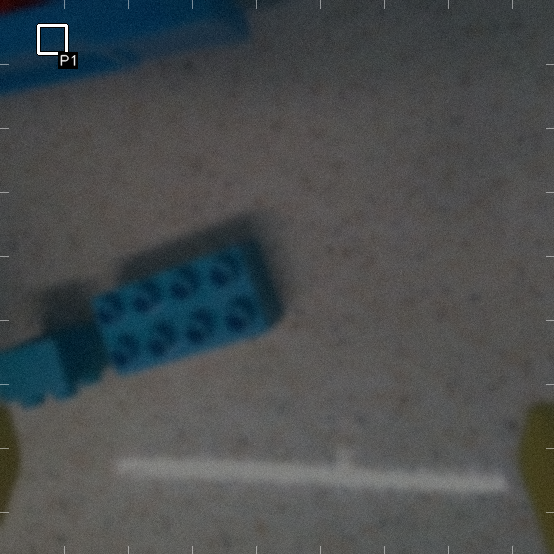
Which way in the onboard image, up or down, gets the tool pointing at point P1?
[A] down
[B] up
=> B
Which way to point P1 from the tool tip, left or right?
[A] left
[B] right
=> A
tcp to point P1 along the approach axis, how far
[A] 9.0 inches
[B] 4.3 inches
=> B
